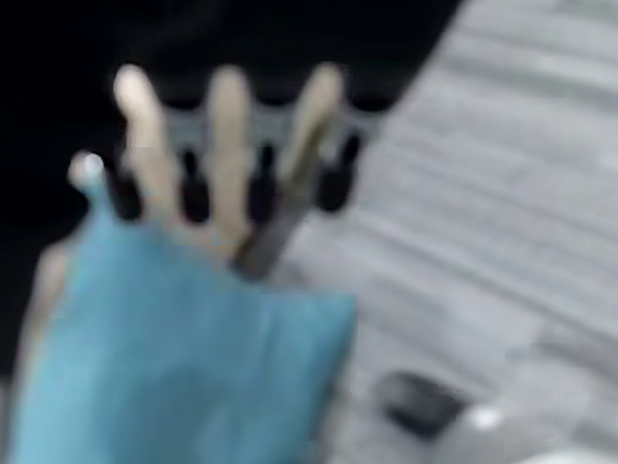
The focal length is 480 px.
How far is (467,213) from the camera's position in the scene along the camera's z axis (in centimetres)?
68.5

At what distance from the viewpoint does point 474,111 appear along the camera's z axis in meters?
0.755

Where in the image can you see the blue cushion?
[169, 408]

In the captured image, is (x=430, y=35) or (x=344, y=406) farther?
(x=344, y=406)

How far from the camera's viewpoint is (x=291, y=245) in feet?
2.393

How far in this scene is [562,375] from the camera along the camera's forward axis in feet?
1.863

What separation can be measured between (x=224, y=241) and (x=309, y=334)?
0.818 feet

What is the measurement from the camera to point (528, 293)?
61.8 cm

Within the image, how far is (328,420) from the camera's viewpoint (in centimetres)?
59.6

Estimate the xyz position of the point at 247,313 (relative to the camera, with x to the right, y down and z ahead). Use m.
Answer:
(-0.063, 0.083, 0.487)

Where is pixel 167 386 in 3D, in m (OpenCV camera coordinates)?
(-0.126, 0.138, 0.407)

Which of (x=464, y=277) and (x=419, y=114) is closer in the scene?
(x=464, y=277)

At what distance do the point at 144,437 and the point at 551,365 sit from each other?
45.2cm

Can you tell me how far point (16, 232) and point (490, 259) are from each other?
0.635 meters

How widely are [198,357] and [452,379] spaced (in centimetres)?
31.9

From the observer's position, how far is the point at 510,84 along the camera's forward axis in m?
0.759

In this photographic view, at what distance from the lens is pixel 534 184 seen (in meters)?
0.682

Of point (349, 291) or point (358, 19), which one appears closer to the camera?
point (358, 19)
